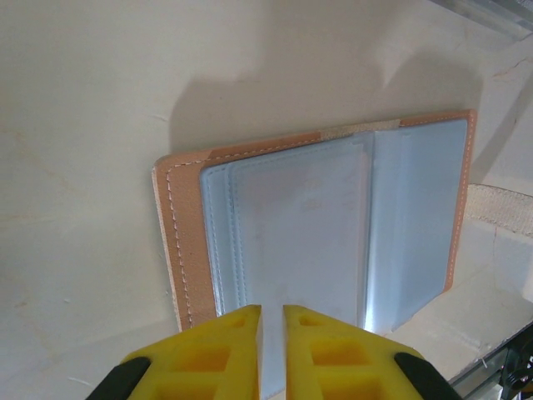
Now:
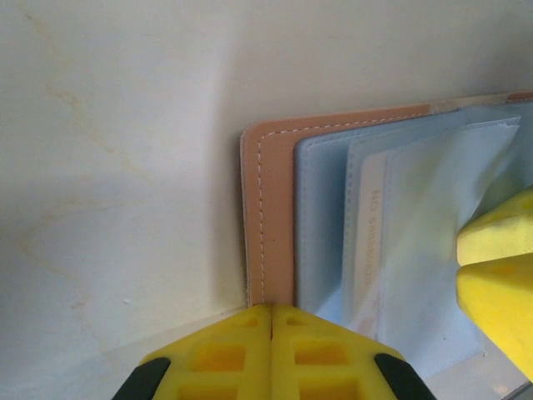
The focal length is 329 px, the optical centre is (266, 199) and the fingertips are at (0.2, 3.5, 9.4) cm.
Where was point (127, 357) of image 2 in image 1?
[68, 350]
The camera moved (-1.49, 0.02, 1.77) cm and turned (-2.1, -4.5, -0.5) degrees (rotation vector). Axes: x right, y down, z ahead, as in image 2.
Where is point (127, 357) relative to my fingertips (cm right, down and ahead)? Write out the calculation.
Same point in image 1: (68, 350)
Lens distortion: small
Without the rotation = (68, 350) rotated by (2.1, 4.5, 0.5) degrees = (103, 328)
Disparity in y = 328 - 357 = -29 px
Pixels from centre = 328 - 199 = 129 px
Depth = (focal length · move down - pixels from centre · move ahead) / disparity = (329 · 0.02 - 129 · 1.77) / (-29) = (6.58 - 228.33) / (-29) = -221.75 / (-29) = 7.6 cm
Right of the camera = (x - centre x) · depth / focal length = (127 - 266) · 7.6 / 329 = -3.2 cm
Down from the camera = (y - centre y) · depth / focal length = (357 - 199) · 7.6 / 329 = 3.6 cm
From the fingertips = (right, down, depth) - fingertips = (-3.2, 3.6, 7.6) - (0.2, 3.5, 9.4) = (-3.4, 0.1, -1.8) cm
Between the fingers? maybe
